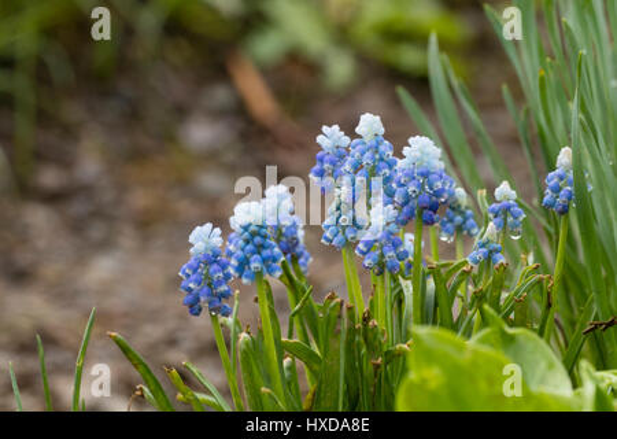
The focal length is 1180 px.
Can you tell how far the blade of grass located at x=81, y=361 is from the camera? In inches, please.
20.7
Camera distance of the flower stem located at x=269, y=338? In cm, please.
52.2
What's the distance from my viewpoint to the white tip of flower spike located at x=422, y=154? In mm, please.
504
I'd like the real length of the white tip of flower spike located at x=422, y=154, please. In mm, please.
19
